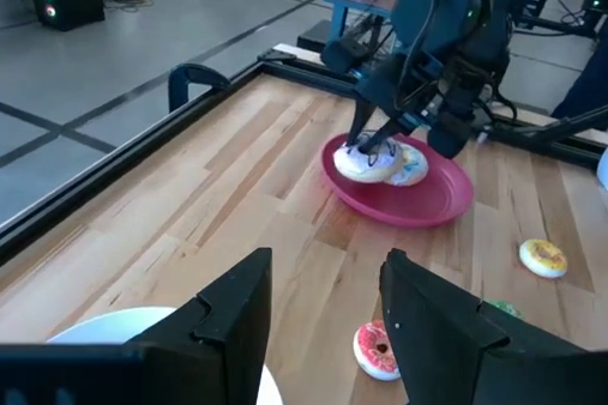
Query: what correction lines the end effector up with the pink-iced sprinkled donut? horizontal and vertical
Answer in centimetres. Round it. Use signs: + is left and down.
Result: (-5, 17)
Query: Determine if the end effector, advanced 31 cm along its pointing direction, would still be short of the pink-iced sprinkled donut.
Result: no
